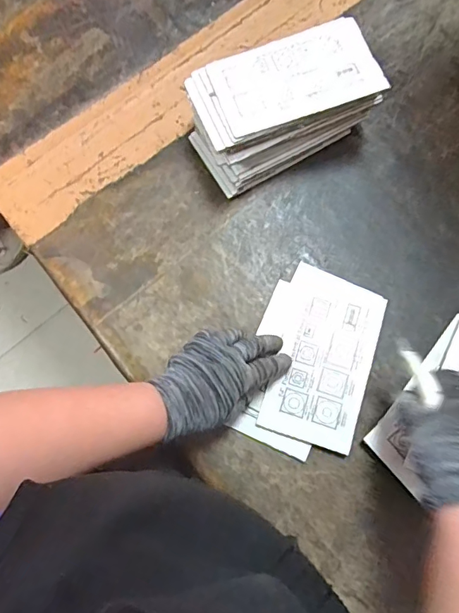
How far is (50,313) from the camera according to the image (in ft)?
4.310

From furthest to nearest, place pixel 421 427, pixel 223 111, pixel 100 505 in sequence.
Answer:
pixel 223 111 > pixel 421 427 > pixel 100 505

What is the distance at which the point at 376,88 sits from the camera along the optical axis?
1.530ft

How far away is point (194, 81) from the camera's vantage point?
1.562 feet

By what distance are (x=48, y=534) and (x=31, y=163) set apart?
1.563ft

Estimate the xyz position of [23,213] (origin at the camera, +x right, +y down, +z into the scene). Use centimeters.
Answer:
(-24.1, -10.9, 54.6)

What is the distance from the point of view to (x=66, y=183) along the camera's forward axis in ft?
1.808

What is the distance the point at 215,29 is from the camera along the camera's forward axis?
0.592m

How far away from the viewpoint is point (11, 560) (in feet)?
0.590

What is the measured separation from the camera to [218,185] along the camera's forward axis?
1.759 feet

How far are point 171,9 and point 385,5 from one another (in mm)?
273

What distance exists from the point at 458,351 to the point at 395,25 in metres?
0.412

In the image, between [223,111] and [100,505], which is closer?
[100,505]

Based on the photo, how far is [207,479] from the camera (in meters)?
0.464

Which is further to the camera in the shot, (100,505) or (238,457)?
(238,457)

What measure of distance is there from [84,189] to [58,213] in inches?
1.62

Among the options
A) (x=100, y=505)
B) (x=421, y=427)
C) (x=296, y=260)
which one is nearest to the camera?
(x=100, y=505)

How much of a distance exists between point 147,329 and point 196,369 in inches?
4.51

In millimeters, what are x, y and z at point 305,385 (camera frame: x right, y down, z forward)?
(77, 80, 475)

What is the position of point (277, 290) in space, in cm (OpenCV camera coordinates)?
(5.2, -1.7, 50.5)

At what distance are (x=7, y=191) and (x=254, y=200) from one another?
293 mm

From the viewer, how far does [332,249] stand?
51.9 centimetres

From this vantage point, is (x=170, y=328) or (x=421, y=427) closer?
(x=421, y=427)
